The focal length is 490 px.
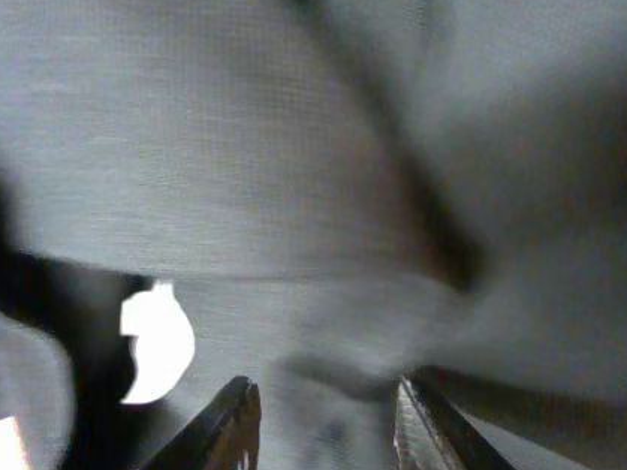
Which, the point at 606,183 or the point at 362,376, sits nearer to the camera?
the point at 606,183

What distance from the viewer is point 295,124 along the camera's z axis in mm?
119

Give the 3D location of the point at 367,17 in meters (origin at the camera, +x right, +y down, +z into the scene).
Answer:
(0.014, -0.056, 0.123)

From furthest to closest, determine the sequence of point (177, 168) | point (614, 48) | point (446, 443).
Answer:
point (177, 168) > point (614, 48) > point (446, 443)

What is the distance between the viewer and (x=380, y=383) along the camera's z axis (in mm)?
139

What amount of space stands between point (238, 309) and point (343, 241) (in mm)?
46

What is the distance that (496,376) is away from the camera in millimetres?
123

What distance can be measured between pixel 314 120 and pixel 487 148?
0.141 feet

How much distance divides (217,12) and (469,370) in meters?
0.11

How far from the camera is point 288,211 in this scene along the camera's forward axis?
0.400ft

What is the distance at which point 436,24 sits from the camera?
11.8 cm

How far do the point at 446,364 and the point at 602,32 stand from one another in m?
0.09

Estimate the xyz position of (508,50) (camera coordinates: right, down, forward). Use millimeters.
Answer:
(46, -43, 112)

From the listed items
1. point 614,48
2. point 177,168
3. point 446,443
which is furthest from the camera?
point 177,168

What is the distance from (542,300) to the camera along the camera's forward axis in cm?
11.7

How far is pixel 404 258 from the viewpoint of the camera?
0.407 feet

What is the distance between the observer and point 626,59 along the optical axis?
0.329ft

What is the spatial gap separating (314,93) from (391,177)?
2.8cm

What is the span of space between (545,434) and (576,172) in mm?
64

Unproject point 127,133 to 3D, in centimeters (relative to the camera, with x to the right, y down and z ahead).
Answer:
(-4.8, -2.6, 12.5)

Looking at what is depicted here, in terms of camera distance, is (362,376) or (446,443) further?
(362,376)

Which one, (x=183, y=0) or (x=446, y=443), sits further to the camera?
(x=183, y=0)

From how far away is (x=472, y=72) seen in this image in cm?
11.6
